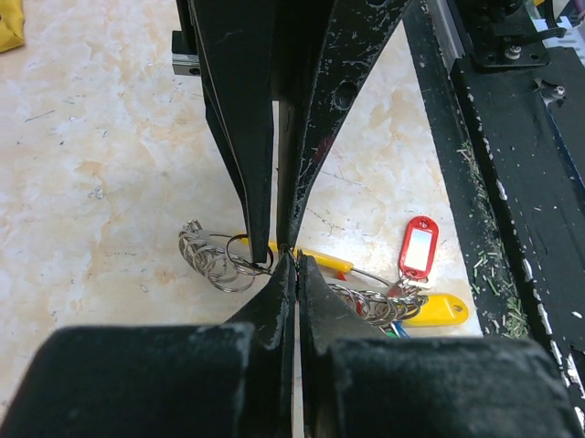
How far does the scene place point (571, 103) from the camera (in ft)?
0.995

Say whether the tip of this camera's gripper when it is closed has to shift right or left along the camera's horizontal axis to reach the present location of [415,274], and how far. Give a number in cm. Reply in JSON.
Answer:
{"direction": "right", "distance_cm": 7.9}

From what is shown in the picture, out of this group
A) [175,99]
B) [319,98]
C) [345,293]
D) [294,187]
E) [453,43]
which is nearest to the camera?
[319,98]

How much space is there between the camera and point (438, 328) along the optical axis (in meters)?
0.230

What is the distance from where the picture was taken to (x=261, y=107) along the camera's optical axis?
4.52 inches

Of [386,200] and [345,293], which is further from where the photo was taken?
[386,200]

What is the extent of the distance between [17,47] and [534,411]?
45.3cm

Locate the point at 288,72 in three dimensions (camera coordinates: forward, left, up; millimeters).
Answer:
(123, 3, 51)

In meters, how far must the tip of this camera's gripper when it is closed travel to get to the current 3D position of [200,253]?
0.104

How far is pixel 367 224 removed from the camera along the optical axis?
10.22 inches

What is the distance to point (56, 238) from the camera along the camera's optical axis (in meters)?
0.251

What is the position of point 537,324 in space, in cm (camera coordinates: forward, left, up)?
(23.5, -16.0, -7.0)

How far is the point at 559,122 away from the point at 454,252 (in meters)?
0.156

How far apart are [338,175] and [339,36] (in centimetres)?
18.1

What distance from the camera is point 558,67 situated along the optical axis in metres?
0.322

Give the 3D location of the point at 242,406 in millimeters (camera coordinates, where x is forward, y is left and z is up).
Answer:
(35, 5, -18)

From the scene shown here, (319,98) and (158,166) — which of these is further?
(158,166)

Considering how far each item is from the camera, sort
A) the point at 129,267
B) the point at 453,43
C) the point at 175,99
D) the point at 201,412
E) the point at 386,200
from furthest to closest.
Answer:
the point at 453,43 → the point at 175,99 → the point at 386,200 → the point at 129,267 → the point at 201,412

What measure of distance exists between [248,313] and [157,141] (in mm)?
241

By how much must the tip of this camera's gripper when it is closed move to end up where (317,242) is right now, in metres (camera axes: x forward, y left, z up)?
(0.104, -0.013, 0.003)

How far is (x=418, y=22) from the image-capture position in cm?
38.3

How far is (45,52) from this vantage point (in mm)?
332

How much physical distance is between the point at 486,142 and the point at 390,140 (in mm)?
79

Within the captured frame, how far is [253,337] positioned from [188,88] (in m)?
0.317

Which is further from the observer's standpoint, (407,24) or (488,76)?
(407,24)

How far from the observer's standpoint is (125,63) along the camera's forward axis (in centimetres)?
32.8

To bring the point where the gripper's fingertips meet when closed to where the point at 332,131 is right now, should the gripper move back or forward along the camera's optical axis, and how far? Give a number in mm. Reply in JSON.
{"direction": "back", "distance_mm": 25}
